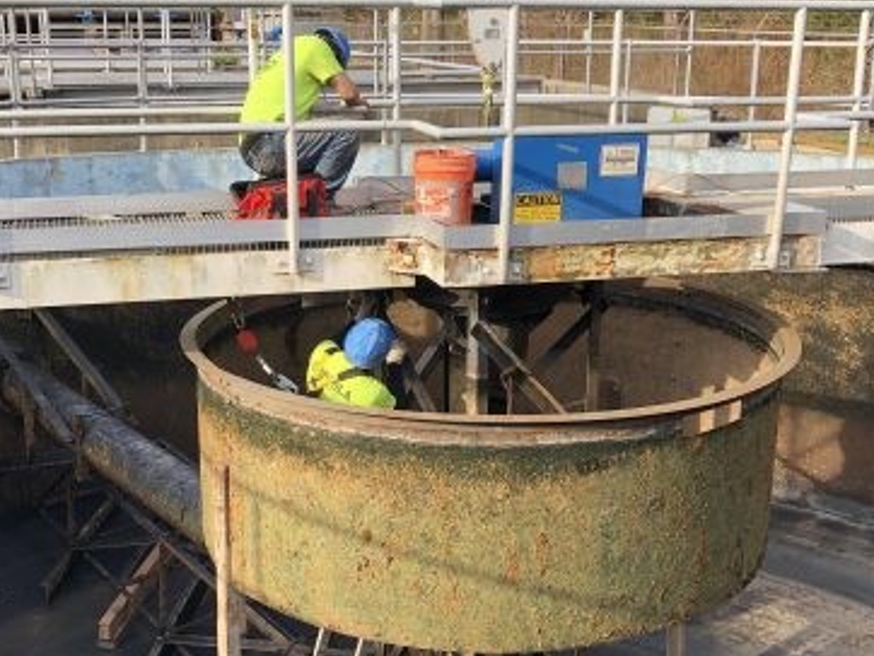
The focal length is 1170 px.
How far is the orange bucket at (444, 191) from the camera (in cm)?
564.5
